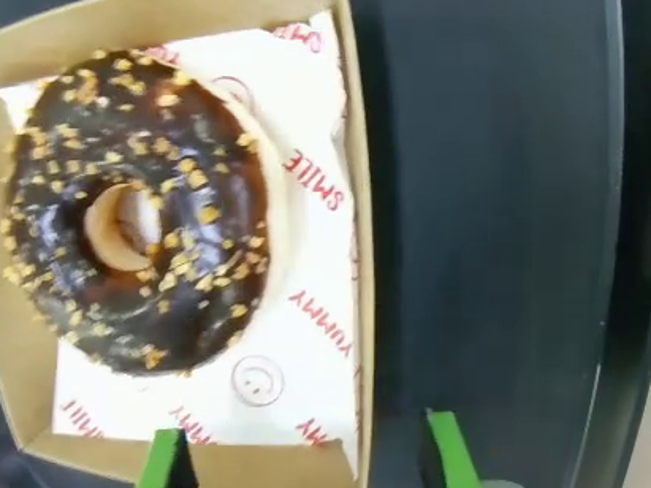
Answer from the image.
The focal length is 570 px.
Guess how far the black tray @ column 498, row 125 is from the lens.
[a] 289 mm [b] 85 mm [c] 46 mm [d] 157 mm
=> d
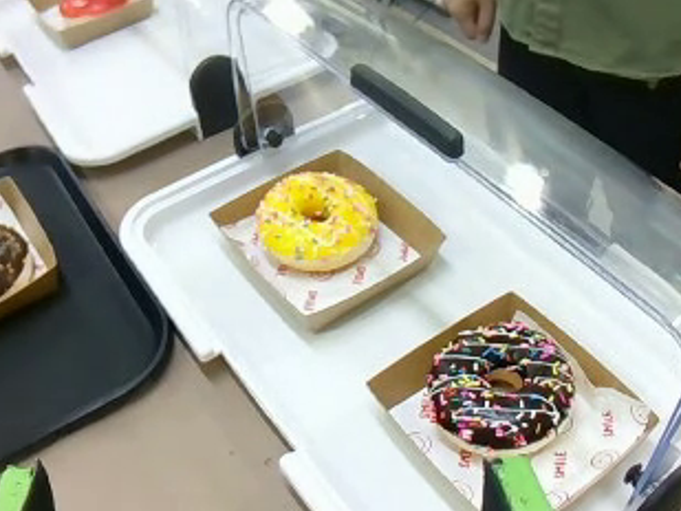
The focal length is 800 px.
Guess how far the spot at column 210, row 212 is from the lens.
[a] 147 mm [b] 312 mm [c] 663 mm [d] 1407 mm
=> c
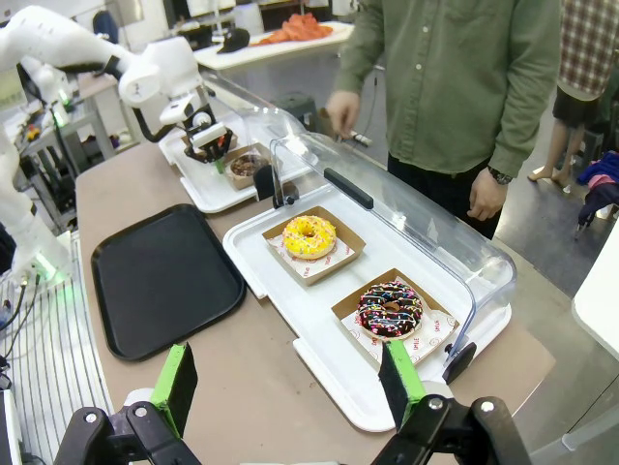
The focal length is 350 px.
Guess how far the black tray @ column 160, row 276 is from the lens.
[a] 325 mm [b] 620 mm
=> b
